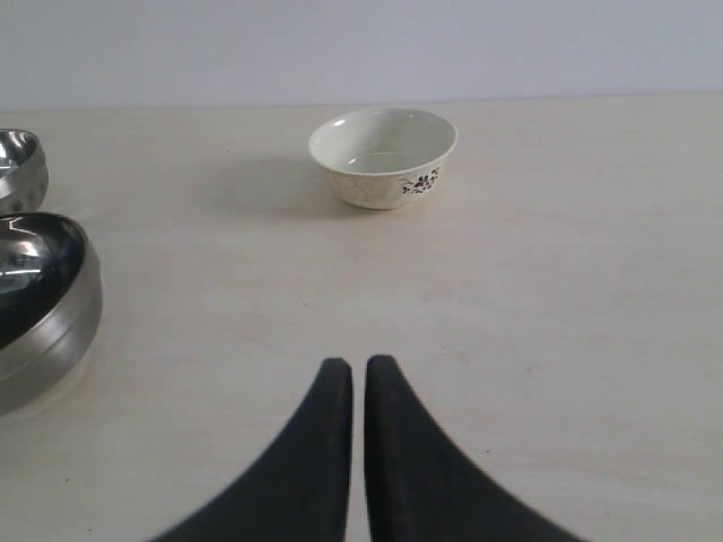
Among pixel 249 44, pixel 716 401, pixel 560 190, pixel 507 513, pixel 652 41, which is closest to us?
pixel 507 513

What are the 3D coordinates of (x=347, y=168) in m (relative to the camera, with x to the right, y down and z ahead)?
(-0.012, -0.073, 0.516)

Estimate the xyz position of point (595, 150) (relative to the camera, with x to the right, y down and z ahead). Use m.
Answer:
(0.225, -0.092, 0.535)

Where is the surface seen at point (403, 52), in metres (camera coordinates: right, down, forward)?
(0.049, -0.220, 0.631)

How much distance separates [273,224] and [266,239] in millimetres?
23

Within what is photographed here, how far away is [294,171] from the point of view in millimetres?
556

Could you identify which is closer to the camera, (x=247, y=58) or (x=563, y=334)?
(x=563, y=334)

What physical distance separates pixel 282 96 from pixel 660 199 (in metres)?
0.43

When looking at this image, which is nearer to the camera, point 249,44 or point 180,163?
point 180,163

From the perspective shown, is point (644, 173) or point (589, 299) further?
point (644, 173)

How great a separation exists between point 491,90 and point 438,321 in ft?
1.22

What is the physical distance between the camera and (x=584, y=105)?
619mm

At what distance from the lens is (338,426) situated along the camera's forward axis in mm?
87

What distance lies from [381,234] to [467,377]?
0.522ft

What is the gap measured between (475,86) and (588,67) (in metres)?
0.12

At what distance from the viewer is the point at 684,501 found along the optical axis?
0.26 metres

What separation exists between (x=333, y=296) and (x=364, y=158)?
6.89 inches

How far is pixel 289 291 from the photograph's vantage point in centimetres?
40.7

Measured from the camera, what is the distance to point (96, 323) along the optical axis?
329mm

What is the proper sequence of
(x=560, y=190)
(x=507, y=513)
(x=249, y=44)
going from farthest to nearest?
(x=249, y=44) > (x=560, y=190) > (x=507, y=513)

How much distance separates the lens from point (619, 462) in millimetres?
280

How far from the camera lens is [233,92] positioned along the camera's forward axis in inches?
27.13

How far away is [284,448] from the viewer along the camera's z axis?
8.0 cm
